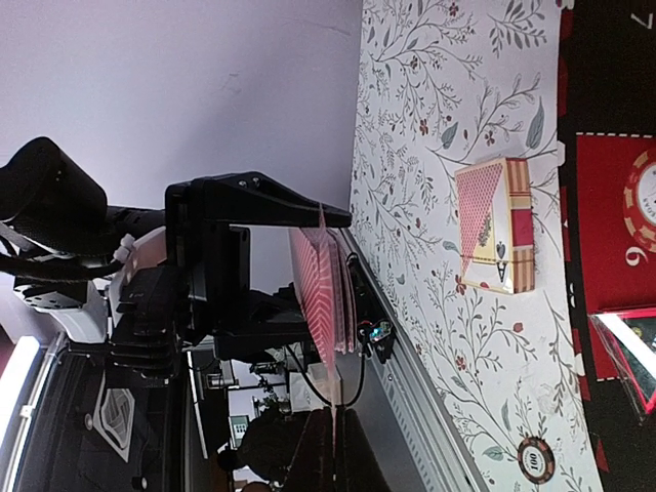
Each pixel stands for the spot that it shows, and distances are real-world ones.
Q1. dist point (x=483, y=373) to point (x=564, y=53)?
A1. 25.2 centimeters

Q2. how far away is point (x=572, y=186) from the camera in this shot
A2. 16.7 centimeters

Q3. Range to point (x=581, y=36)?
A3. 13.5 centimeters

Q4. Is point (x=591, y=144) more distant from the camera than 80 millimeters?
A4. yep

